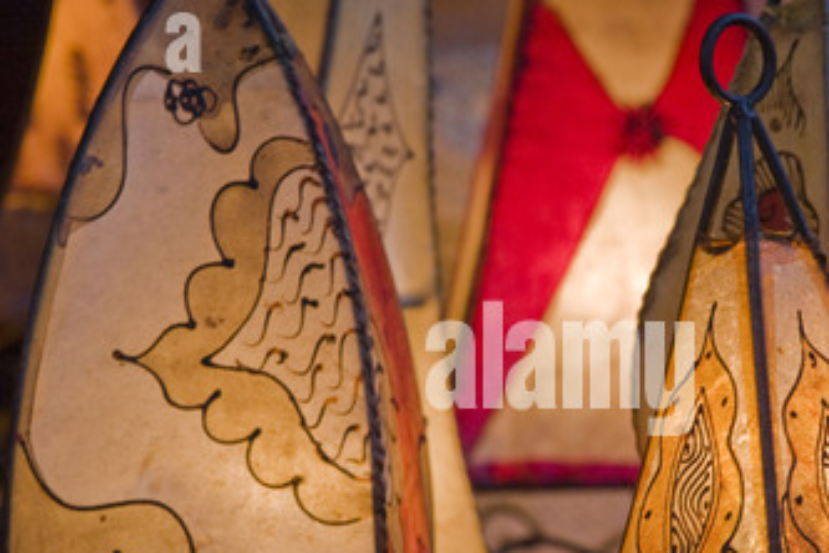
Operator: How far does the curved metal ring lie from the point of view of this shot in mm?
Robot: 928
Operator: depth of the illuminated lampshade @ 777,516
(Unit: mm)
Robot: 912
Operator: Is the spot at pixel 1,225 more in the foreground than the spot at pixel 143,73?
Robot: No
